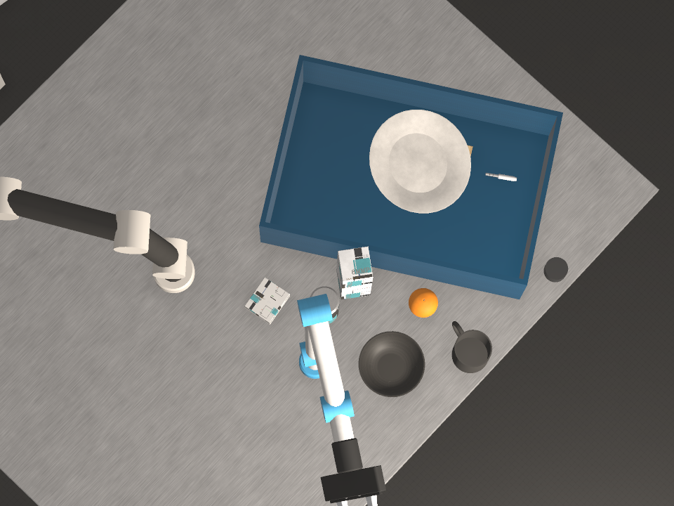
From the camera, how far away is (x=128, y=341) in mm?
4823

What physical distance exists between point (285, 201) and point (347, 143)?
198 mm

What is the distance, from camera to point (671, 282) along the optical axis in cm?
567.6

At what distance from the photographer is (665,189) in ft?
18.791

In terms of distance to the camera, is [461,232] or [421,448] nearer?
[461,232]

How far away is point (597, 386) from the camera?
561.6 centimetres

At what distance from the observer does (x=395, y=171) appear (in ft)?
15.836

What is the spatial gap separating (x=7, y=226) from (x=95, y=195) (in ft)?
0.688

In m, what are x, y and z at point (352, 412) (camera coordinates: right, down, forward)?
(0.032, 0.325, 4.389)

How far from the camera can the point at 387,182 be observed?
480.9cm

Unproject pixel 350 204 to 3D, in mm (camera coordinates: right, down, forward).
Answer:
(31, -109, 4892)

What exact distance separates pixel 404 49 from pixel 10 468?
130.9 centimetres

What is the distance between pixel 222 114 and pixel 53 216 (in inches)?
24.04

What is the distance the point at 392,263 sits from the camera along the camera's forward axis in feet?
15.678

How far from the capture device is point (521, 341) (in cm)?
563.7

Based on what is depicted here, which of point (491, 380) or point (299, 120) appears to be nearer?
point (299, 120)

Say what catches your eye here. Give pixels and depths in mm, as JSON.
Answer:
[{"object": "cap", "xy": [555, 269], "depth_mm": 4840}, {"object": "bowl", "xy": [391, 364], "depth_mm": 4817}]
